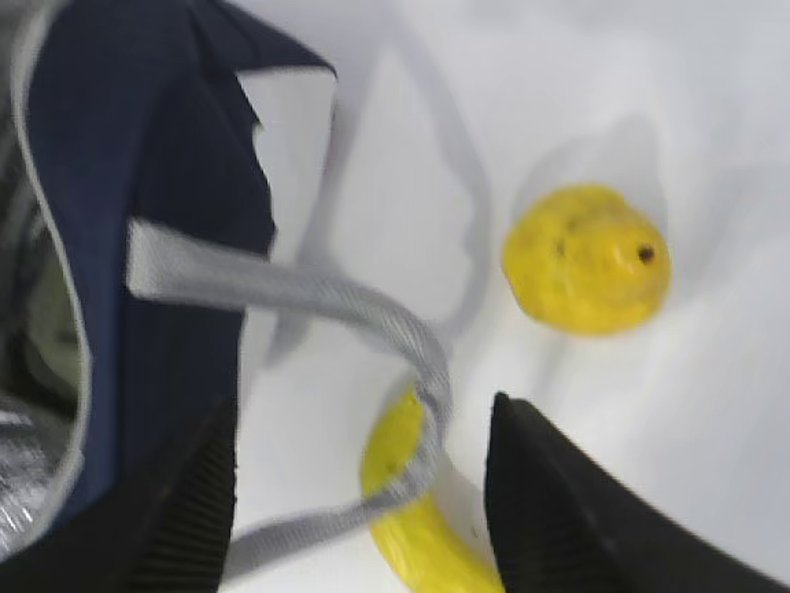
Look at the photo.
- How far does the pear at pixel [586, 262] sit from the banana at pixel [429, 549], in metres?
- Around 0.15 metres, point to point.
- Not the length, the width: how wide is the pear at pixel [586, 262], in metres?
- The pear at pixel [586, 262]: about 0.07 metres.
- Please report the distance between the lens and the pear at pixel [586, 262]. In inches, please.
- Its depth is about 11 inches.
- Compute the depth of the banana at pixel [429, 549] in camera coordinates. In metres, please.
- About 0.31 metres.
